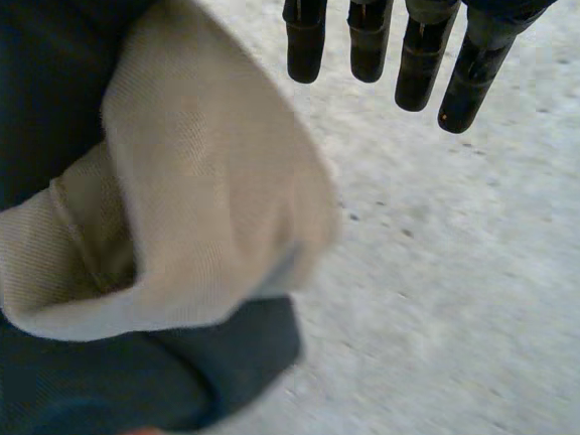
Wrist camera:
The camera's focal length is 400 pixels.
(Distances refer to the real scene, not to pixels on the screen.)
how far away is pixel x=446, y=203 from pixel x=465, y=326 16.0 cm
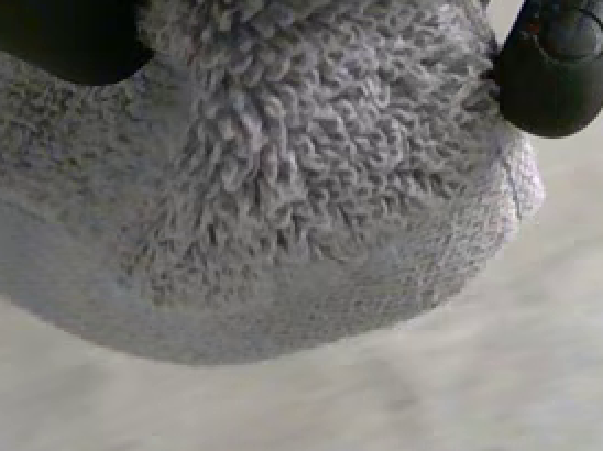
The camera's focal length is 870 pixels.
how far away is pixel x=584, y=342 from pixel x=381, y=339 14.6 cm
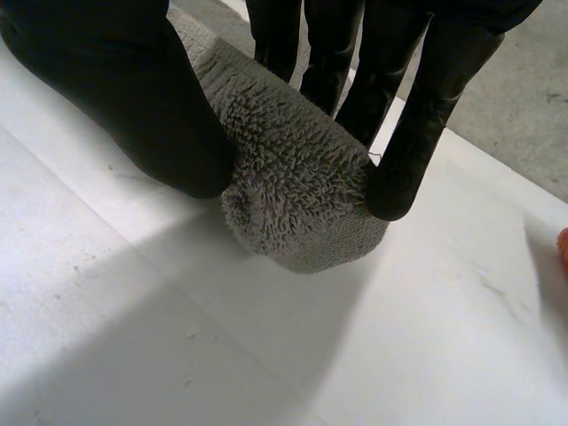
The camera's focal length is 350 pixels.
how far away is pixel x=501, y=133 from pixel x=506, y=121 1.9 cm
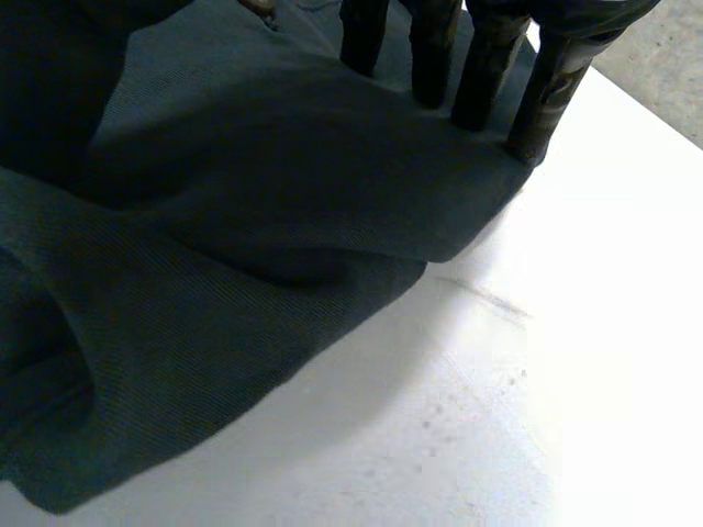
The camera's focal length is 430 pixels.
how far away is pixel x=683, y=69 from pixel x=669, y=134 9.2 cm
